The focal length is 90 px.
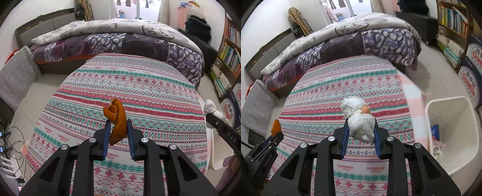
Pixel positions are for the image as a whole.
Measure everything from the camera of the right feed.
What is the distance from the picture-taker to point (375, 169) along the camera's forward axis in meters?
0.16

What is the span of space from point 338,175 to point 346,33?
65.0cm

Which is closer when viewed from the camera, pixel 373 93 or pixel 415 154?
pixel 415 154

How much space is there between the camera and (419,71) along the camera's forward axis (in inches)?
24.41

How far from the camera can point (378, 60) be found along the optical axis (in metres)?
0.38

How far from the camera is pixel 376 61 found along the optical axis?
0.37m

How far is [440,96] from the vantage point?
0.46m

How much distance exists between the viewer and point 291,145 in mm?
240

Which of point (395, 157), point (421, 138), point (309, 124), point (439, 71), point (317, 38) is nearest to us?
point (395, 157)

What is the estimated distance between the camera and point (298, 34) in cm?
150.4

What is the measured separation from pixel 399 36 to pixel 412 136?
0.44 metres

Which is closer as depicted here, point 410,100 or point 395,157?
point 395,157

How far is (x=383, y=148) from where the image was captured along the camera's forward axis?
0.07m

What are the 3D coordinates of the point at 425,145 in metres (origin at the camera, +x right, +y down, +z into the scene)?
(0.150, 0.110, 0.158)

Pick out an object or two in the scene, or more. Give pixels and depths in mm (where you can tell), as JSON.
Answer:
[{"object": "patterned cloth", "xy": [337, 84], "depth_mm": 332}, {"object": "white bin", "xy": [454, 133]}, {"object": "tissue wad", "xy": [360, 119], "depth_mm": 103}]

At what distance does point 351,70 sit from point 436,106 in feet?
1.12

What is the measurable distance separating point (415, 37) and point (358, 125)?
599 millimetres

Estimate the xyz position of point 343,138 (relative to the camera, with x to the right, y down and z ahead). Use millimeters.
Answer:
(-17, 36, 78)
